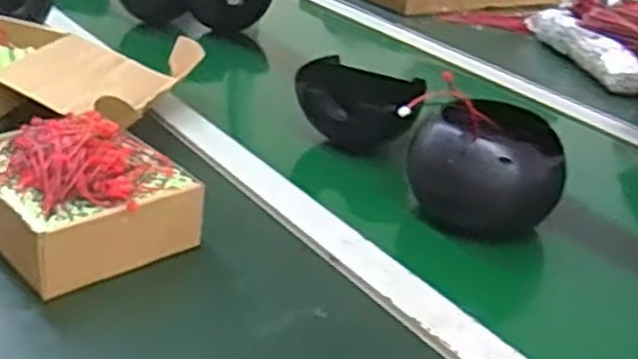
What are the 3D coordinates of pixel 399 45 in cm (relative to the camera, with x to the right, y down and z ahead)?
(13.1, -22.0, 133.0)

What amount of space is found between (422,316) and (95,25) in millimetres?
1155

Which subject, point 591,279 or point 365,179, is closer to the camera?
point 365,179

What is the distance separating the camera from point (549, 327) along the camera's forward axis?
1.016 m

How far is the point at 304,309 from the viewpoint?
58.7cm

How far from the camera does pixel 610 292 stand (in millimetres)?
985

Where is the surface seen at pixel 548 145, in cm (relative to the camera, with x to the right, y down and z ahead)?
(19.3, -2.9, 68.8)

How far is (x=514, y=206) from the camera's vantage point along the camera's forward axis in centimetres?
68.5

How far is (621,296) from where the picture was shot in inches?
38.50

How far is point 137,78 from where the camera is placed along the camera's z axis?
890 mm

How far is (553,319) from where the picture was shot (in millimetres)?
1016

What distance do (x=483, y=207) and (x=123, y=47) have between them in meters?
0.710

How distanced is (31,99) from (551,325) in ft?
2.177

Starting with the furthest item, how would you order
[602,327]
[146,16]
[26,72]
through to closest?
[146,16] > [602,327] > [26,72]

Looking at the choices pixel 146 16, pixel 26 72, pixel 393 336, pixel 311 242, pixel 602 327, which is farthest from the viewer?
pixel 146 16

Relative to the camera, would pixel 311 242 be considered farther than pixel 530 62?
No

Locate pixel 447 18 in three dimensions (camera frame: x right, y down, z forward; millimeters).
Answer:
(211, -265, 1339)

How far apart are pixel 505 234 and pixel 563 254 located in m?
0.334

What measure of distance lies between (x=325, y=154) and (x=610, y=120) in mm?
397

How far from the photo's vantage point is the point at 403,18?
1332 mm

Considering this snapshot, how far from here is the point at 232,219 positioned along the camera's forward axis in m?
0.691

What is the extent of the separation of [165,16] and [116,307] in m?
0.682

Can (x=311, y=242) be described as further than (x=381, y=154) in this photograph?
No
